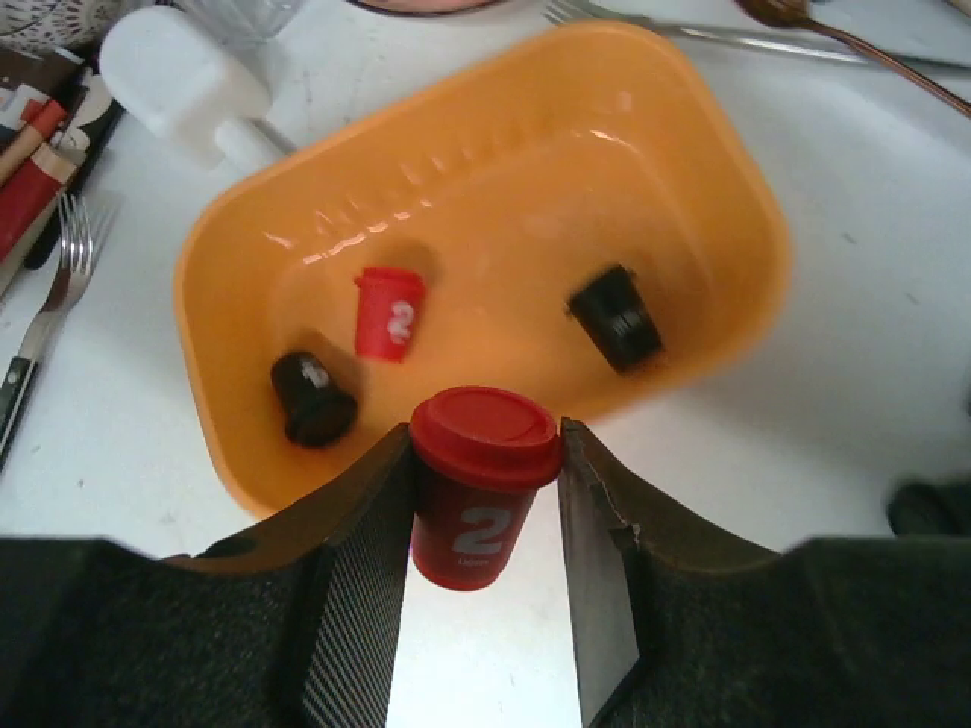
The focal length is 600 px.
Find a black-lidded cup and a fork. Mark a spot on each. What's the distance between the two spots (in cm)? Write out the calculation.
Black-lidded cup: pixel (609, 310), depth ≈ 25.7 cm
Fork: pixel (76, 266), depth ≈ 35.8 cm
Difference in the image plane ≈ 30.5 cm
Depth difference = 35.8 - 25.7 = 10.1 cm
Straight-line distance = √(difference in the image plane² + depth difference²) = √(30.5² + 10.1²) = 32.1 cm
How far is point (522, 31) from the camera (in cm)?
33.3
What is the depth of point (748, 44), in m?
0.300
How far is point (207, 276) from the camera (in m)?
0.278
